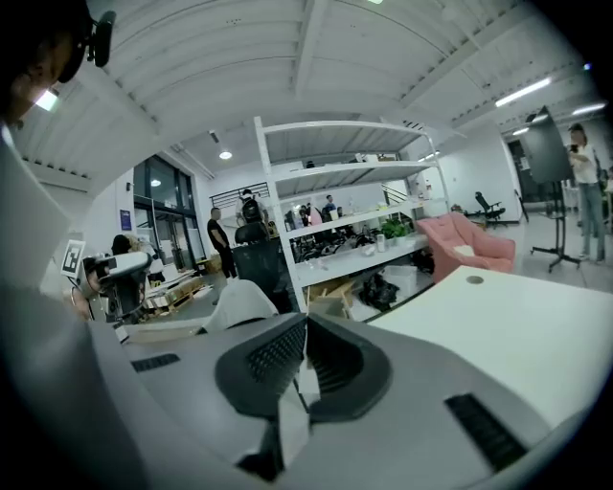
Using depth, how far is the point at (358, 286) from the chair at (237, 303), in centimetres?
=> The distance from the point at (358, 286) to the chair at (237, 303) is 129 cm.
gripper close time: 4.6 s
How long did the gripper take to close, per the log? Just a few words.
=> 4.6 s
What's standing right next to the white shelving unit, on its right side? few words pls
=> A pink armchair
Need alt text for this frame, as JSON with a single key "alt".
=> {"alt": "Fisheye view of an indoor workspace with furniture and several people in the background"}
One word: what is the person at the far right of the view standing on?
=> Floor
